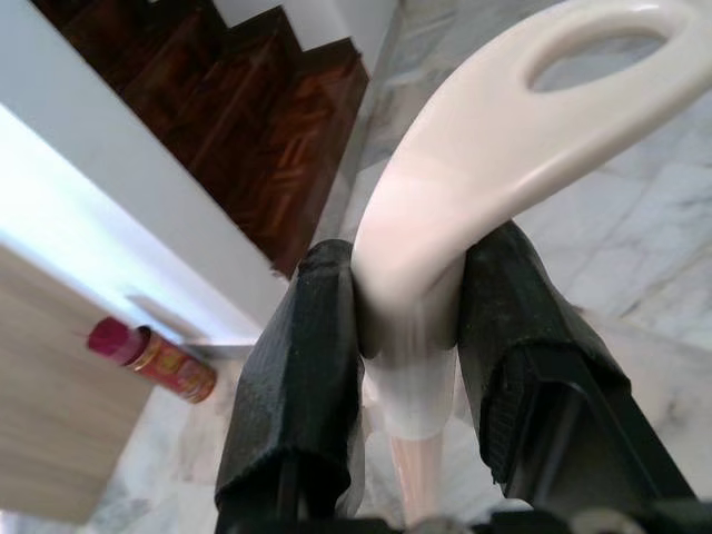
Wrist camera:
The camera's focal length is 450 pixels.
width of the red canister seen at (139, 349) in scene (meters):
0.09
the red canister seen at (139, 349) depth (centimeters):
95
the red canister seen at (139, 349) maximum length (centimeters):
31
